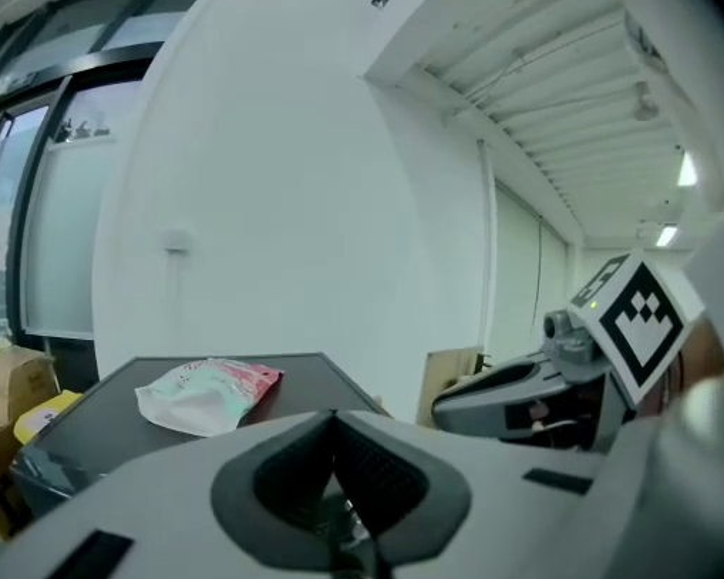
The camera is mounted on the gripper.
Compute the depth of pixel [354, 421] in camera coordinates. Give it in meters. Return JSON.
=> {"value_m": 0.089}
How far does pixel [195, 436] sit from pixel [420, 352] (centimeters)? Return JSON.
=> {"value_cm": 120.9}
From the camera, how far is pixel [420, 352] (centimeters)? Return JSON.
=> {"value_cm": 125.4}
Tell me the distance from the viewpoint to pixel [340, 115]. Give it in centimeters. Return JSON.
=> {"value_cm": 97.0}
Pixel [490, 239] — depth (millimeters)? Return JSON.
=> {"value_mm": 1561}
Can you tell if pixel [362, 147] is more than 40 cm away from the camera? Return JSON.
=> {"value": true}
